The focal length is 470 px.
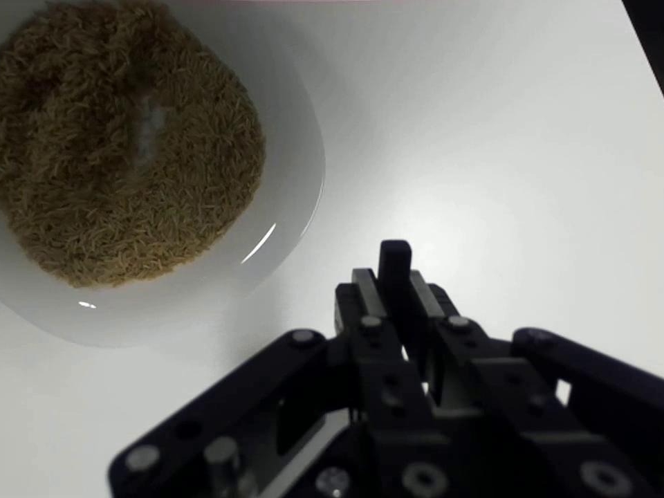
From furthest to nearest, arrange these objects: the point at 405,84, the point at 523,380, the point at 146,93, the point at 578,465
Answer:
1. the point at 405,84
2. the point at 146,93
3. the point at 523,380
4. the point at 578,465

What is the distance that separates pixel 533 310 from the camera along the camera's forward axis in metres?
0.355

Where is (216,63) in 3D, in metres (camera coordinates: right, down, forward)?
(-0.065, -0.104, 0.263)

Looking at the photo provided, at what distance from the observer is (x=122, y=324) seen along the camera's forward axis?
277mm

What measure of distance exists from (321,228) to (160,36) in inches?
5.84

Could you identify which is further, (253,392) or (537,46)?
(537,46)

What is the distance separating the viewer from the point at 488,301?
34.6cm

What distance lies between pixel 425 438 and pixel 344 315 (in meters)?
0.057

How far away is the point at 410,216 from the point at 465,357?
21.6 centimetres

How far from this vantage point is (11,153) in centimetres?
25.4

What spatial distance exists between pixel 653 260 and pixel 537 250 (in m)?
0.092

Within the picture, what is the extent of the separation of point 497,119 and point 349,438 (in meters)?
0.280

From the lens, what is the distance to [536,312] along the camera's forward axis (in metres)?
0.355

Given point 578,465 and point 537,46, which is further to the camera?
point 537,46

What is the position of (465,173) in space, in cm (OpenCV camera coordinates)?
(8.8, -5.0, 32.2)

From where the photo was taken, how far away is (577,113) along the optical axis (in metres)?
0.327

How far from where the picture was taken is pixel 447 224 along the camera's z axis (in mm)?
328

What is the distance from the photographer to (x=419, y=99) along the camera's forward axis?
1.005 ft

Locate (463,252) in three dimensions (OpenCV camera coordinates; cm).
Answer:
(9.0, 0.2, 33.5)

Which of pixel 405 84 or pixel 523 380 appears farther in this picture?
pixel 405 84

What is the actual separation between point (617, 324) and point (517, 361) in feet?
1.039

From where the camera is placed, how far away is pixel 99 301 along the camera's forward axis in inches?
10.81

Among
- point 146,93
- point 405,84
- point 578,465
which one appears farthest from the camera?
point 405,84
